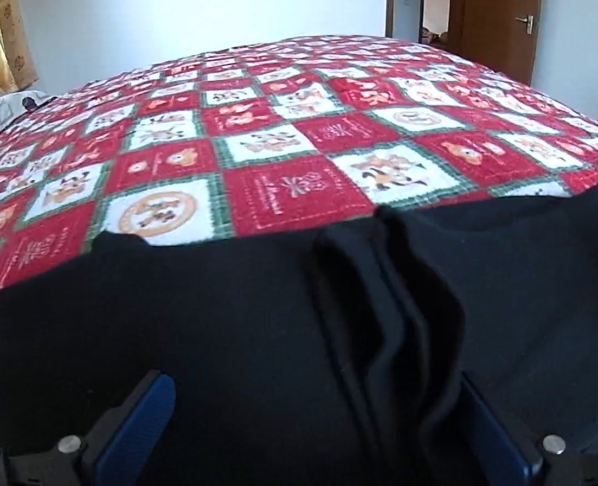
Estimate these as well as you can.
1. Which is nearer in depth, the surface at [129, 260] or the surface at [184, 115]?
the surface at [129, 260]
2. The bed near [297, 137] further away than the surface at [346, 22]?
no
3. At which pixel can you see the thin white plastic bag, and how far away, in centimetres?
not in the image
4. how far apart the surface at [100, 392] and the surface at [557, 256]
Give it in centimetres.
22.8 cm
